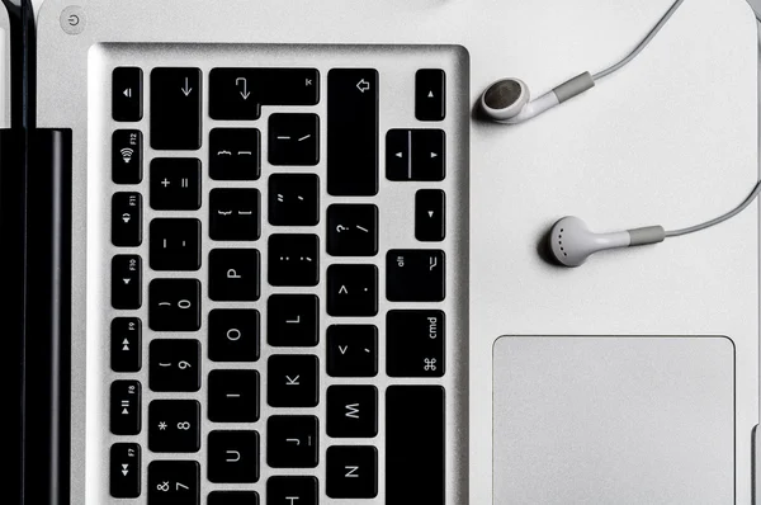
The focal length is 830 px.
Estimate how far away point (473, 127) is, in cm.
26.3
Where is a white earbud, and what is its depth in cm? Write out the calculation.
Position in the image: (591, 242)
Edges: (549, 244), (665, 235)
Apparent span = √((665 - 549)² + (244 - 235)²) = 116 px
Physical span ≈ 3.6 cm
Distance from the camera = focal length · physical span / apparent span = 830 · 3.6 / 116 = 25.8 cm
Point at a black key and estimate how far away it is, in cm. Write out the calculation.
Position in the image: (353, 132)
Edges: (353, 69), (353, 196)
Apparent span = 196 - 69 = 127 px
Physical span ≈ 4.0 cm
Distance from the camera = focal length · physical span / apparent span = 830 · 4.0 / 127 = 26.1 cm
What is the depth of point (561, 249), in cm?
25.7
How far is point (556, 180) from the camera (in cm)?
26.3
